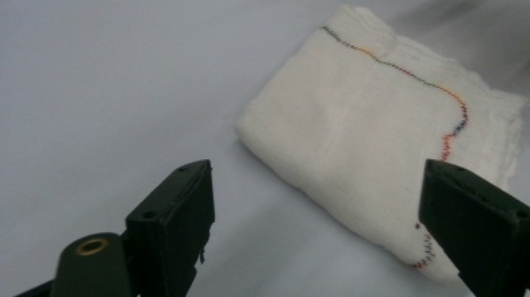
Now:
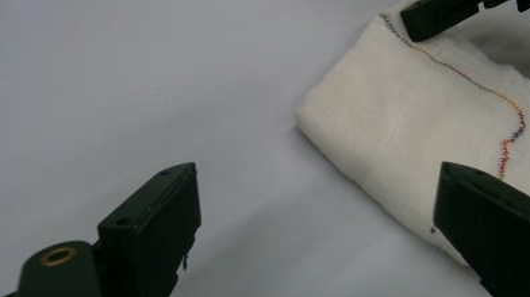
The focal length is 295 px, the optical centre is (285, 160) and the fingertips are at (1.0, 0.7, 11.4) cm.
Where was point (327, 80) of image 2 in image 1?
[267, 90]
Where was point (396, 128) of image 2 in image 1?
[336, 133]
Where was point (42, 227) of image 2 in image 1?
out of view
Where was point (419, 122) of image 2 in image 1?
[361, 124]
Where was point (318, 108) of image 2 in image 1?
[256, 120]
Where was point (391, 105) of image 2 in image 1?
[331, 111]
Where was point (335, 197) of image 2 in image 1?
[281, 206]
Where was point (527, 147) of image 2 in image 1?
[469, 140]
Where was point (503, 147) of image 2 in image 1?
[445, 142]
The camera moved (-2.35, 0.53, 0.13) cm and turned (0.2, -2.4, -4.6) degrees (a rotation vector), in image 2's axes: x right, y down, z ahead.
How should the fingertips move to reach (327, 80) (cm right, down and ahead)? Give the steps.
In image 1: (267, 90)
Lens distortion: small
With the camera's turn undone = (267, 90) rotated by (-0.2, 2.4, 4.6) degrees = (285, 90)
Disparity in x = 285 - 327 = -42 px
Pixels from centre = 285 - 285 = 0 px
Depth = (focal length × move right - pixels from centre × move ahead) / disparity = (295 × (-2.35) - 0 × 0.13) / (-42) = (-693.25 - 0) / (-42) = -693.25 / (-42) = 16.5 cm
Right of the camera = (x - centre x) × depth / focal length = (327 - 285) × 16.5 / 295 = 2.3 cm
Down from the camera = (y - centre y) × depth / focal length = (80 - 160) × 16.5 / 295 = -4.5 cm
Offset = (right, down, depth) - fingertips = (2.3, -4.5, 16.5) - (1.0, 0.7, 11.4) = (1.3, -5.2, 5.1) cm
Between the fingers? no
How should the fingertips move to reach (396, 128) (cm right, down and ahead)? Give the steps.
In image 1: (336, 133)
Lens distortion: small
With the camera's turn undone = (336, 133) rotated by (-0.2, 2.4, 4.6) degrees = (351, 139)
Disparity in x = 351 - 396 = -45 px
Pixels from centre = 351 - 285 = 66 px
Depth = (focal length × move right - pixels from centre × move ahead) / disparity = (295 × (-2.35) - 66 × 0.13) / (-45) = (-693.25 - 8.58) / (-45) = -701.83 / (-45) = 15.6 cm
Right of the camera = (x - centre x) × depth / focal length = (396 - 285) × 15.6 / 295 = 5.9 cm
Down from the camera = (y - centre y) × depth / focal length = (128 - 160) × 15.6 / 295 = -1.7 cm
Offset = (right, down, depth) - fingertips = (5.9, -1.7, 15.6) - (1.0, 0.7, 11.4) = (4.9, -2.4, 4.2) cm
Between the fingers? no
